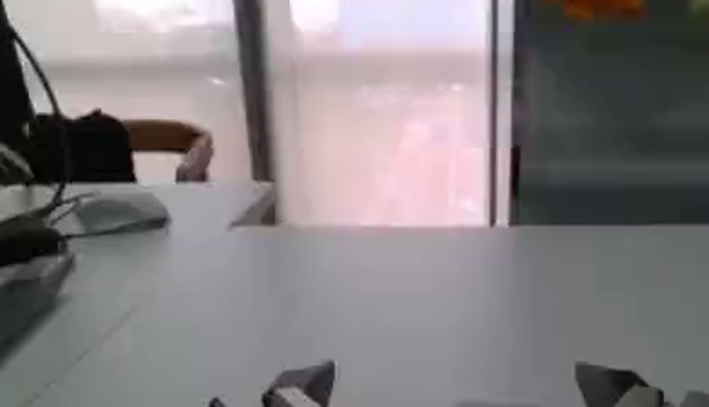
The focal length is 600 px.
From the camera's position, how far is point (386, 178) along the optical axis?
1807mm

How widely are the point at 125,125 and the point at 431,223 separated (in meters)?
0.912

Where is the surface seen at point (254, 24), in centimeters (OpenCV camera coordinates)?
(-28.1, -51.1, 177.1)

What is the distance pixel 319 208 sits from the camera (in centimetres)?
188.0

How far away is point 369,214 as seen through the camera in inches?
72.72

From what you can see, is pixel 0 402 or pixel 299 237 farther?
pixel 299 237

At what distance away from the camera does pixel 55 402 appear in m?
0.372

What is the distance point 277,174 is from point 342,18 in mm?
504

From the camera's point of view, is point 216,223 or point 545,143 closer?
point 216,223

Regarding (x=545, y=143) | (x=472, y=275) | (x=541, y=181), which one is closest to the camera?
(x=472, y=275)

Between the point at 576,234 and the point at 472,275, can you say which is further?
the point at 576,234

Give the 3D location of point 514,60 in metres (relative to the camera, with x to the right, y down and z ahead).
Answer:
(0.270, -0.239, 0.986)

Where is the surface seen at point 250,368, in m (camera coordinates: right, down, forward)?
(-0.066, 0.107, 0.392)

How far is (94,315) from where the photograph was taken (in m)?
0.485

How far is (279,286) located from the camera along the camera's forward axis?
0.513m

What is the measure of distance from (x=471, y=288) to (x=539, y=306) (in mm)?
62

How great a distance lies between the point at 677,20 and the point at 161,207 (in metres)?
1.242

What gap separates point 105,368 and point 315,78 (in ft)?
4.769

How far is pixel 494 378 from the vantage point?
1.159ft

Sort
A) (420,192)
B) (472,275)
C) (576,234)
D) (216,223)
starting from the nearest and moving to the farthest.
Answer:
1. (472,275)
2. (576,234)
3. (216,223)
4. (420,192)

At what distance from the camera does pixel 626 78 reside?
1393 millimetres

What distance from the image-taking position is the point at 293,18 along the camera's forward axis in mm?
1750

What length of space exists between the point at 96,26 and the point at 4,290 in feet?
5.114
